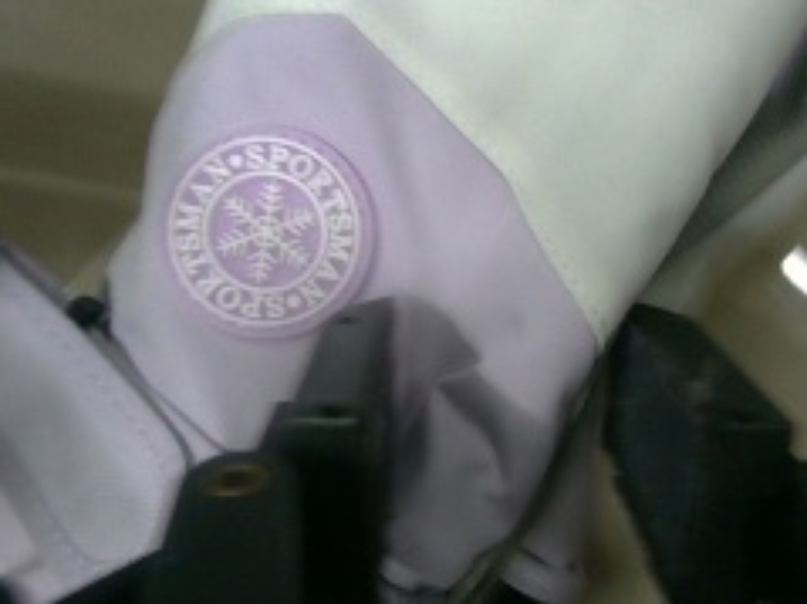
How wide does the round snowflake badge measure?
2.9cm
